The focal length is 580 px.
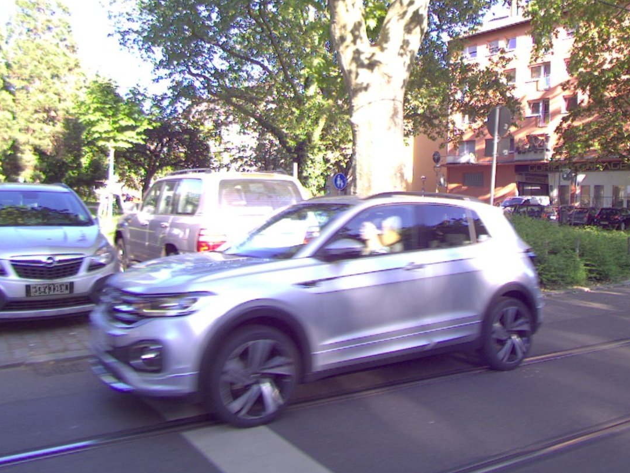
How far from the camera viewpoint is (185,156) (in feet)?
158

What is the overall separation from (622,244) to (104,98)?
1655 cm

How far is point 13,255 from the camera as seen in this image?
6418 mm

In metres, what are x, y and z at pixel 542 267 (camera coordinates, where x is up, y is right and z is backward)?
(-0.29, 2.21, -5.50)

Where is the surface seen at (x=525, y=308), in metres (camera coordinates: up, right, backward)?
(-0.66, 2.00, -5.41)

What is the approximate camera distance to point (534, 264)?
5.40m

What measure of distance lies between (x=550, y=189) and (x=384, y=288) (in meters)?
45.0

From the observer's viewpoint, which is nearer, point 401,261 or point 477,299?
point 401,261

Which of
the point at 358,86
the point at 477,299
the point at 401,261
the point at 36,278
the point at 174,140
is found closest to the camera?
the point at 401,261

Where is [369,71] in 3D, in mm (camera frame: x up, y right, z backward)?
(2943, 1034, -10595)

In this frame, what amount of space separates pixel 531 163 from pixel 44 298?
149ft

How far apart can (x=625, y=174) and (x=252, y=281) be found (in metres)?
43.3

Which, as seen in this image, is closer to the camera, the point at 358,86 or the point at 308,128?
the point at 358,86

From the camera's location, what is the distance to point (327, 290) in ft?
13.8

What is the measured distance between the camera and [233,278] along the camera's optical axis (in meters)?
4.11

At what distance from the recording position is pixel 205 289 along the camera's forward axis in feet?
13.7

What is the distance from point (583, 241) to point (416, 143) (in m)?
49.0

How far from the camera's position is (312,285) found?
4.14 metres

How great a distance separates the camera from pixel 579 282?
11.3 metres

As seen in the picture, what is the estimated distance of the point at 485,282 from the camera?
200 inches

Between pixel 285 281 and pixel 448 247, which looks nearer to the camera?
pixel 285 281

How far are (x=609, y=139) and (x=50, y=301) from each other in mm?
37943

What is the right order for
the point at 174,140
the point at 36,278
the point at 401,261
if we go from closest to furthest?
the point at 401,261 < the point at 36,278 < the point at 174,140
